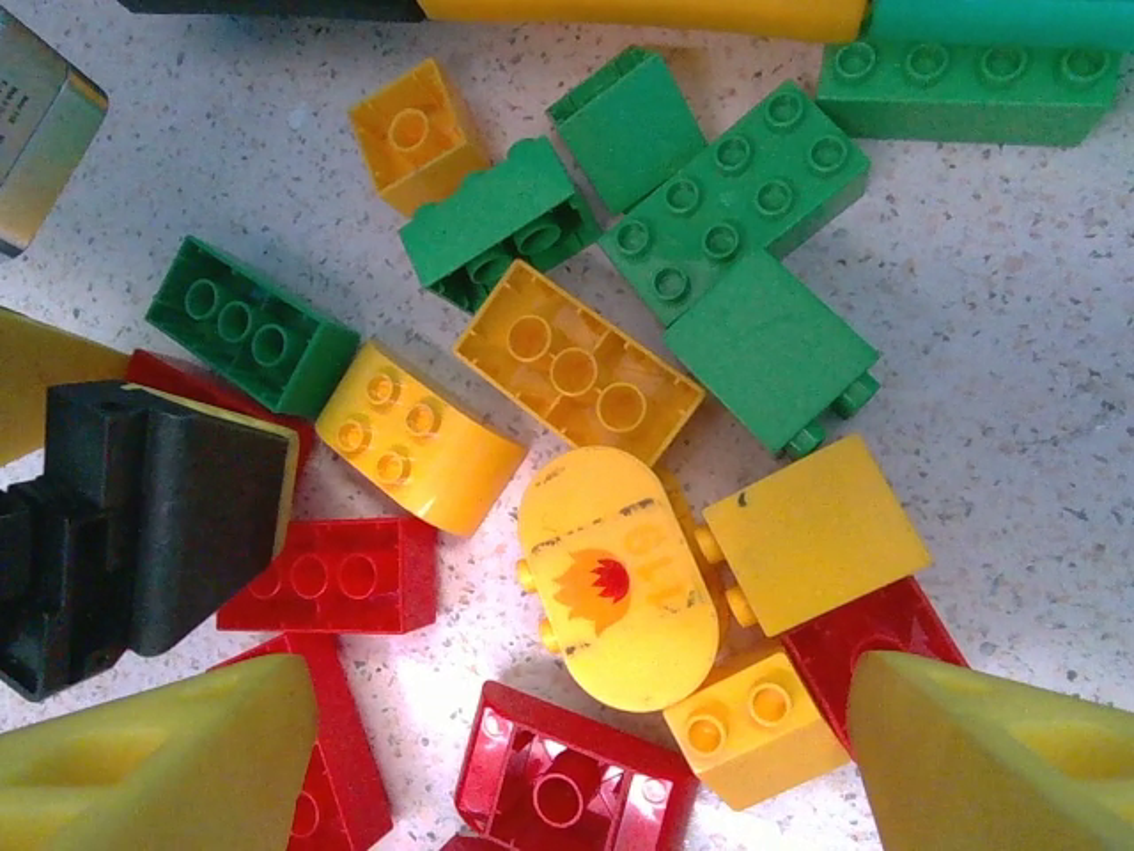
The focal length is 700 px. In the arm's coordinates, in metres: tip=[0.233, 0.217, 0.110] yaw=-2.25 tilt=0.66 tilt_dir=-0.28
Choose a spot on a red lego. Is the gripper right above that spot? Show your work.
Red lego: at (344, 575)
Where the gripper would land: (665, 624)
Error right in the picture ≈ -0.093 m
Error up in the picture ≈ 0.010 m
Picture right, in the arm's axes = (cos(yaw), sin(yaw)) = (cos(-2.25), sin(-2.25)) = (-0.628, -0.778)
Picture up, in the arm's axes = (-sin(yaw), cos(yaw)) = (0.778, -0.628)
Move = error right · picture right + error up · picture up = -0.093 · (-0.628, -0.778) + 0.010 · (0.778, -0.628) = (0.066, 0.066) m
New position = tip + move = (0.233, 0.217) + (0.066, 0.066) = (0.299, 0.283) m
Distance to move = √(0.066² + 0.066²) = 0.093 m
Lined up (within 0.02 m)? 0.093 ≥ 0.02, so no
